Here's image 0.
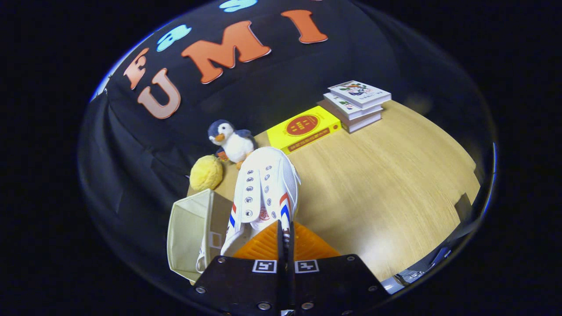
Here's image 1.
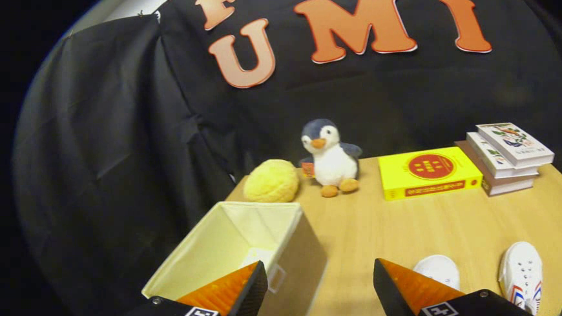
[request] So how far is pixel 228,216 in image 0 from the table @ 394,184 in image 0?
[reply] Close to 396 mm.
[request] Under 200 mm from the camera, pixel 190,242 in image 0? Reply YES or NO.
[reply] NO
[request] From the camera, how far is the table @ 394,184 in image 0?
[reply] The table @ 394,184 in image 0 sits about 272 mm away.
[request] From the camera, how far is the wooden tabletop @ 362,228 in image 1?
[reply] 398 mm, roughly.
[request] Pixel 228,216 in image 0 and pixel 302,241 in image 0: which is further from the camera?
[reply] Pixel 228,216 in image 0, I'd say.
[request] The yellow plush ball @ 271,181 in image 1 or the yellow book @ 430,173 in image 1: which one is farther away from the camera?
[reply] The more distant is the yellow plush ball.
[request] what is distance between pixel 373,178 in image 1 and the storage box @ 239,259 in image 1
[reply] Around 436 mm.
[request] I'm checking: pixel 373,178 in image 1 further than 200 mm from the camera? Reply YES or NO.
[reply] YES
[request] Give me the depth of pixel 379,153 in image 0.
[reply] About 350 mm.
